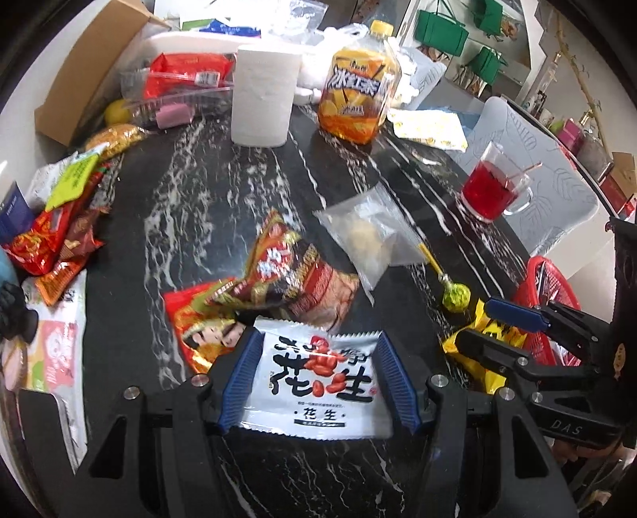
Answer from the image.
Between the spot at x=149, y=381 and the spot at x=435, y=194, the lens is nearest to the spot at x=149, y=381.
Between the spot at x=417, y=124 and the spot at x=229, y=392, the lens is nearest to the spot at x=229, y=392.
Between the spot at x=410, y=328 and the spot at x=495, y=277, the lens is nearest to the spot at x=410, y=328.
